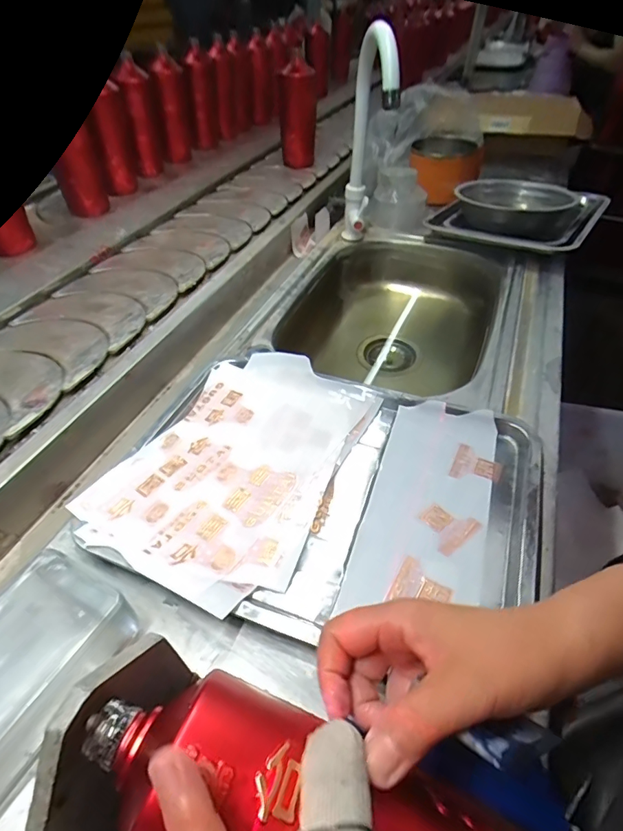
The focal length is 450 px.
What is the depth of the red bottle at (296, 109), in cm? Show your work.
Edges: (296, 50), (301, 169)
Physical size ≈ 24.6 cm
Size in the image = √((301 − 296)² + (169 − 50)²) = 119 px
Distance from the camera = focal length × physical size ÷ size in the image = 450 × 24.6 ÷ 119 = 93.0 cm
